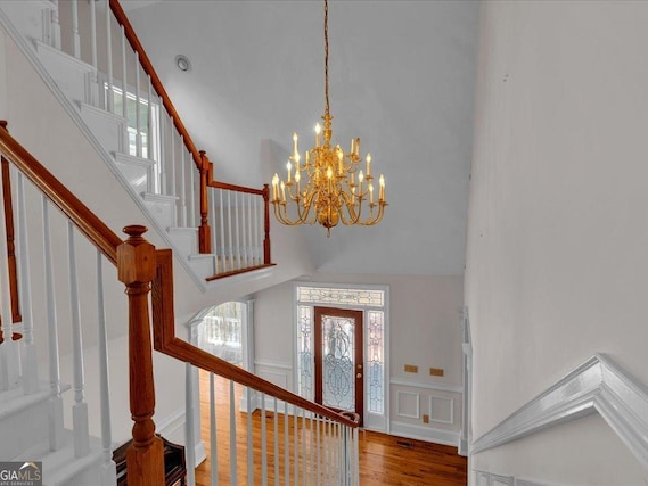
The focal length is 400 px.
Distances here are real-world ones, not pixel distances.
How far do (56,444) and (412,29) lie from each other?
371 centimetres

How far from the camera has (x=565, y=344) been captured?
2.93 feet

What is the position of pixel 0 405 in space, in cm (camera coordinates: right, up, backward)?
(-107, -54, -134)

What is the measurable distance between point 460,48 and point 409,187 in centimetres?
167

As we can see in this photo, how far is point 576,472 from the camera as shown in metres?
0.80

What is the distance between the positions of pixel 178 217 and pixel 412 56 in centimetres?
259

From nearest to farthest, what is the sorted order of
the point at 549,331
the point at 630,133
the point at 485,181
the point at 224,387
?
the point at 630,133, the point at 549,331, the point at 485,181, the point at 224,387

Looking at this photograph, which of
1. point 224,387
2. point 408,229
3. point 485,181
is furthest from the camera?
point 224,387

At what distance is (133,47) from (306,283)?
4474 millimetres

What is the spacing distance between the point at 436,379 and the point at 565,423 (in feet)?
18.0

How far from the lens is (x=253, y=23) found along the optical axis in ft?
12.6

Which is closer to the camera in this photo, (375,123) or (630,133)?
(630,133)

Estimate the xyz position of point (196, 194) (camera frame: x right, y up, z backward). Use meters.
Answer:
(-1.77, 0.68, -5.61)

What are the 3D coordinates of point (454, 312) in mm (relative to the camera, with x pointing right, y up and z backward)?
(1952, -1033, -5895)

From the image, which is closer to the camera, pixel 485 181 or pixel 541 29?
pixel 541 29

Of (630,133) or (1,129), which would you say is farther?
(1,129)

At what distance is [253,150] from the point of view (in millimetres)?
5027

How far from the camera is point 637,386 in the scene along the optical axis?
1.78 ft

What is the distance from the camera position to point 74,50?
2.41 meters

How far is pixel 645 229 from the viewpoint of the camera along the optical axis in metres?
0.56

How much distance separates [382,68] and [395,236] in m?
2.37

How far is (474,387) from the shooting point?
10.9 ft

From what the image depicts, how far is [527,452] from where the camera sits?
1214 millimetres
